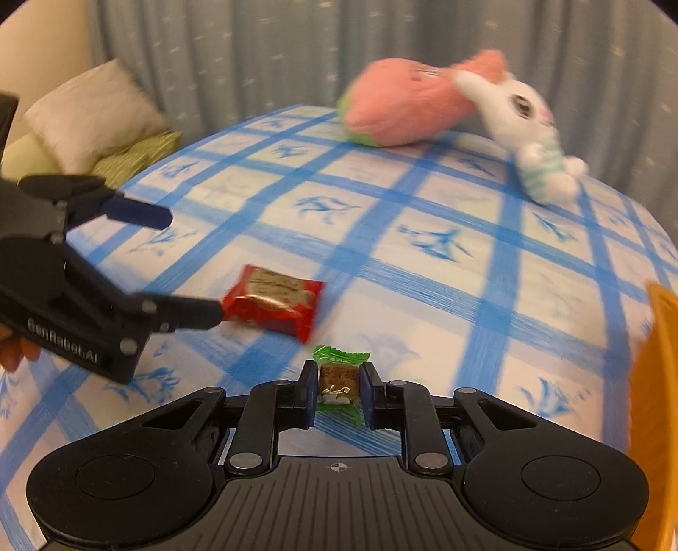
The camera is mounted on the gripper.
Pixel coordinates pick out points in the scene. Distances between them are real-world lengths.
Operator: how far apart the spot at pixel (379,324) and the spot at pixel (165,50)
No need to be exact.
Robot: About 109 cm apart.
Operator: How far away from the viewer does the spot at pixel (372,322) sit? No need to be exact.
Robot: Looks like 20 cm.
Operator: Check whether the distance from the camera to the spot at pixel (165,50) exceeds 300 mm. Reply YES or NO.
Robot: YES
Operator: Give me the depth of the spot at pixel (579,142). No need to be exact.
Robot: Estimated at 41 cm.
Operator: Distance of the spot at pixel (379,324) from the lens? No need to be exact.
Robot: It's 20 cm away.
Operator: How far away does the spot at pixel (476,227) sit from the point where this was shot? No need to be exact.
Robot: It's roughly 28 cm from the lens.
